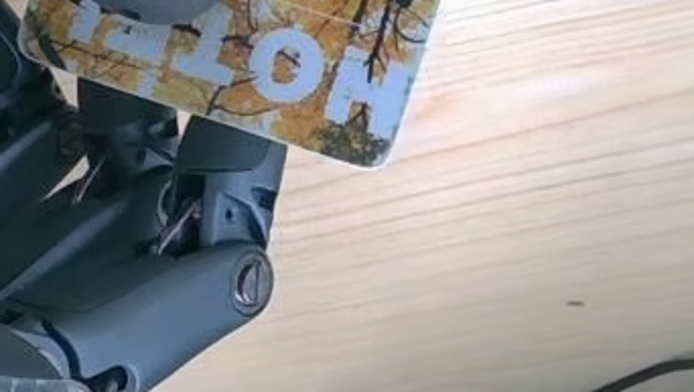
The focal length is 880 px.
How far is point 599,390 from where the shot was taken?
0.388 meters

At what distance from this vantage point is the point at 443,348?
343 mm

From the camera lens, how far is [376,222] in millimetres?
282

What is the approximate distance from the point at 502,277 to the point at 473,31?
0.112 meters

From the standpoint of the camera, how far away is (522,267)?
31.6 cm

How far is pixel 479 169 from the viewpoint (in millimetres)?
273

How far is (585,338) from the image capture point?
1.174ft

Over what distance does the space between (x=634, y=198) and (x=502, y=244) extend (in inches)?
1.72

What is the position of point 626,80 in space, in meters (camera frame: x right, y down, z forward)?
(0.077, -0.033, 0.259)

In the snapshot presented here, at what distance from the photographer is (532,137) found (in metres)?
0.268

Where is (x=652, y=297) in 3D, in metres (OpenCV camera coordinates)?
(0.109, 0.035, 0.346)

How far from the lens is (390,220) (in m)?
0.283

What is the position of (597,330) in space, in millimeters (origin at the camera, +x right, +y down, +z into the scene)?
(91, 49, 355)

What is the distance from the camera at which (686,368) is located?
38.5cm
